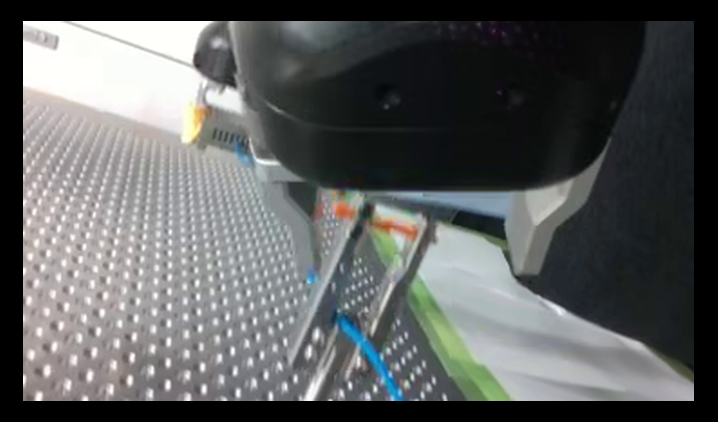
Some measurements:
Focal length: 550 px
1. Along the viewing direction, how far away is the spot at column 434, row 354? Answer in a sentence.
In camera coordinates, the spot at column 434, row 354 has a depth of 0.464 m.
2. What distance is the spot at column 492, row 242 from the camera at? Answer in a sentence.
The scene depth at the spot at column 492, row 242 is 0.951 m.
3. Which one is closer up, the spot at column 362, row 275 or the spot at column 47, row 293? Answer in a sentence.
In this photo, of the spot at column 362, row 275 and the spot at column 47, row 293, the one closer to the camera is the spot at column 47, row 293.
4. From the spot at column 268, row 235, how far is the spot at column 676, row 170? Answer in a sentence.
From the spot at column 268, row 235 to the spot at column 676, row 170 it is 0.561 m.
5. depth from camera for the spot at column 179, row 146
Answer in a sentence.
Along the camera's viewing axis, the spot at column 179, row 146 is 0.731 m out.
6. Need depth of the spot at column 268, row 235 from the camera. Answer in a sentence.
Along the camera's viewing axis, the spot at column 268, row 235 is 0.566 m out.
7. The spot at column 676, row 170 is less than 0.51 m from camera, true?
no
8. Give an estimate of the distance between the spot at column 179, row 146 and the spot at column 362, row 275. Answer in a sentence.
From the spot at column 179, row 146 to the spot at column 362, row 275 it is 0.327 m.
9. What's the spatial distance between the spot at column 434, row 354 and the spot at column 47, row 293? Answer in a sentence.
The direct distance between the spot at column 434, row 354 and the spot at column 47, row 293 works out to 0.291 m.
